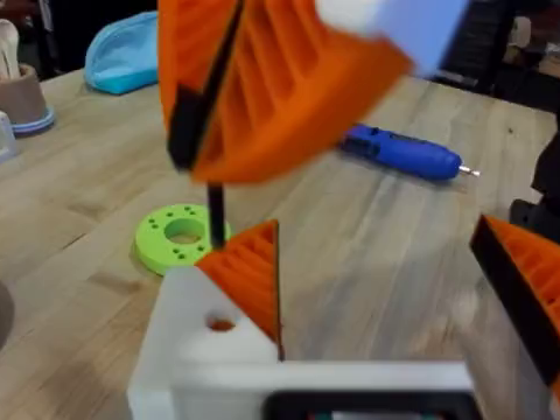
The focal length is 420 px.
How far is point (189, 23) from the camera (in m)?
0.143
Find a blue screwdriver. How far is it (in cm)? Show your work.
Pixel: (421, 158)
Edge pixels: (406, 171), (416, 139)
Size in pixels = √((416 - 406)² + (171 - 139)²) = 34 px
Physical size ≈ 4.3 cm
Distance = focal length · physical size / size in pixels = 420 · 4.3 / 34 = 53.1 cm
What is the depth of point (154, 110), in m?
0.631
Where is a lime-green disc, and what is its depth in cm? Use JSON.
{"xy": [177, 221], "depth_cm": 41.0}
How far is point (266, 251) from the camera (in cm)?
15.8
